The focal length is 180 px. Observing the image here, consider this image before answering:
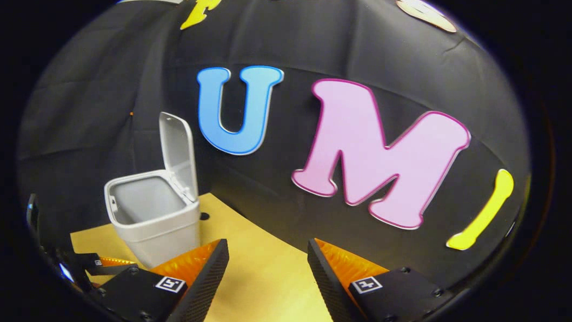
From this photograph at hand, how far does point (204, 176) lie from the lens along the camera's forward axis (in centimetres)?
79.1

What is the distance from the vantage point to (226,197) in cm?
77.8

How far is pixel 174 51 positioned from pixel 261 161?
768mm

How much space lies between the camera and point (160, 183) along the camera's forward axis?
413mm

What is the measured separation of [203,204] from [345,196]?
2.346ft

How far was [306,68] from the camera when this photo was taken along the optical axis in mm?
360

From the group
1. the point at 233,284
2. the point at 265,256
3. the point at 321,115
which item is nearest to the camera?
the point at 321,115

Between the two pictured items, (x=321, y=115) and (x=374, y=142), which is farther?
(x=321, y=115)

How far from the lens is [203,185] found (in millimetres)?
852

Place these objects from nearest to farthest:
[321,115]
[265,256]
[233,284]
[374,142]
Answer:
[374,142] → [321,115] → [233,284] → [265,256]

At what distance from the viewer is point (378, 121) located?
316mm

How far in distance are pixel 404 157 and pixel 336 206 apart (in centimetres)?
23.5

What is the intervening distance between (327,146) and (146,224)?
17.13 inches

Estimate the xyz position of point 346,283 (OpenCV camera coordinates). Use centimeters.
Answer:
(3.8, 7.8, 7.1)

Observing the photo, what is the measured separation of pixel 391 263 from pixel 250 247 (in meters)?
0.555

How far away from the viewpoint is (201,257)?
0.096 meters

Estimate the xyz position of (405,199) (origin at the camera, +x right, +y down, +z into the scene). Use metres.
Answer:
(0.288, 0.096, 0.328)

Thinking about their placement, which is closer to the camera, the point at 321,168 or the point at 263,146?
the point at 321,168

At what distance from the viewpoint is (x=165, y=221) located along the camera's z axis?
0.861 feet

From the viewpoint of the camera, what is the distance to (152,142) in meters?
0.704

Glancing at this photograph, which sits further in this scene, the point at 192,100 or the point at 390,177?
the point at 192,100

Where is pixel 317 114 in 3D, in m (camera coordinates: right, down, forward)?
(0.075, -0.123, 0.386)

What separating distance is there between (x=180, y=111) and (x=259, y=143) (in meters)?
0.479
